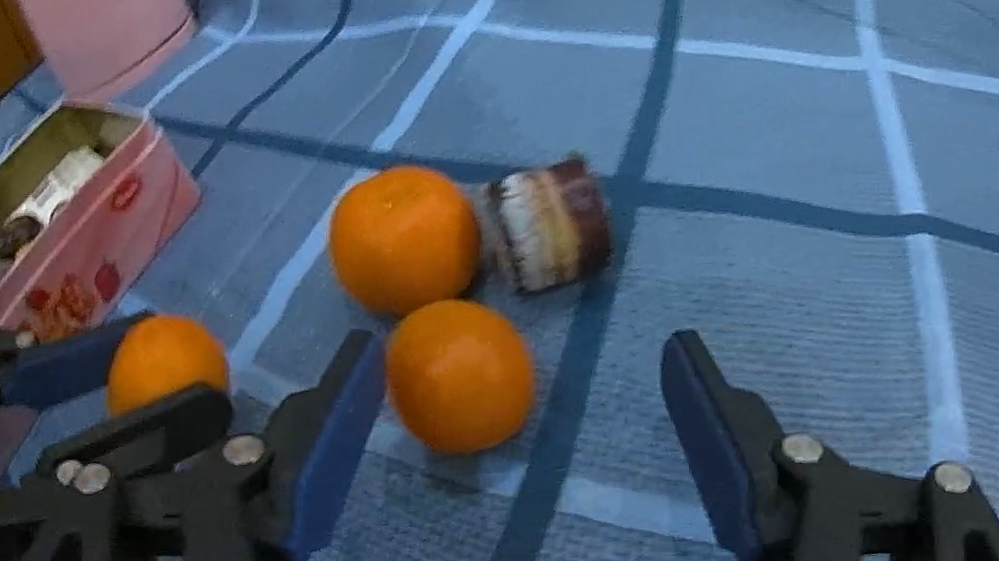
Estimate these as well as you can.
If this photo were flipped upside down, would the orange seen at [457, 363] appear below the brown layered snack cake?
No
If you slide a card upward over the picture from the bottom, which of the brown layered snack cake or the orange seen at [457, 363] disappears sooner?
The orange
